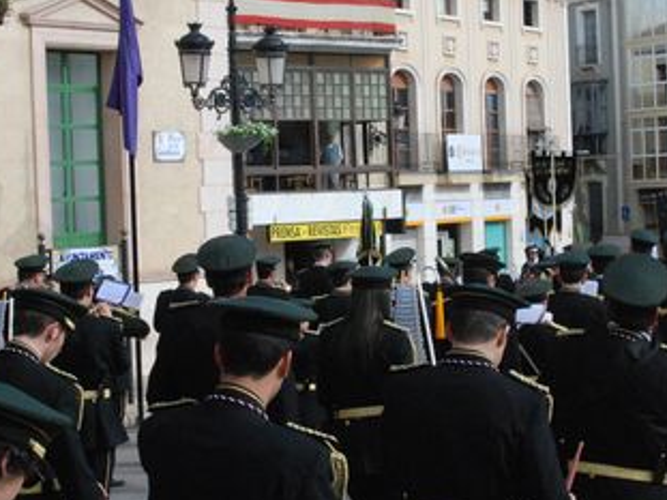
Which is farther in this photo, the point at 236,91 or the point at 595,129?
the point at 595,129

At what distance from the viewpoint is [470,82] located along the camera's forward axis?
48854 mm

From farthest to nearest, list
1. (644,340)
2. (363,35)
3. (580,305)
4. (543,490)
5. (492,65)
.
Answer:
(492,65)
(363,35)
(580,305)
(644,340)
(543,490)

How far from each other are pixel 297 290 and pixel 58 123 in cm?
975

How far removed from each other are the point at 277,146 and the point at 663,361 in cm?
3375

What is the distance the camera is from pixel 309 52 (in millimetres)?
40734

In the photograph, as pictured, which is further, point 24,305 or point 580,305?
point 580,305

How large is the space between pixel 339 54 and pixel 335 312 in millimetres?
31540

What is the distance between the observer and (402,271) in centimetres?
1094

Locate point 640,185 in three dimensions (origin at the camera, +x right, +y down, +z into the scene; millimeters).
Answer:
(12616, -2648, 62620)

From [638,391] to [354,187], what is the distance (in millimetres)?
35544

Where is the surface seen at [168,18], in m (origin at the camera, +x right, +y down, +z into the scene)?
(-2.45, -3.45, 22.88)

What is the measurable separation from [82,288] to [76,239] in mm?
12391

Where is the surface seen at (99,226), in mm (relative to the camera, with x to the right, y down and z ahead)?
(-3436, -347, 22657)

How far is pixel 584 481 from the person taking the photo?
675 cm

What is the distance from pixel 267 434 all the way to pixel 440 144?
42.9 meters

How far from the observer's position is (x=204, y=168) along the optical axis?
23422 millimetres

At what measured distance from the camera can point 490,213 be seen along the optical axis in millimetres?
48457

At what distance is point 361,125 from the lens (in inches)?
1683

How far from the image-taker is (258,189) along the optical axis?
3940 centimetres

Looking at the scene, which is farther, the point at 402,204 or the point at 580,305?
the point at 402,204

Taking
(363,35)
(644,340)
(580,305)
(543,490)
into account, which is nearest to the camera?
(543,490)

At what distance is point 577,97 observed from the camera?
65.1 meters
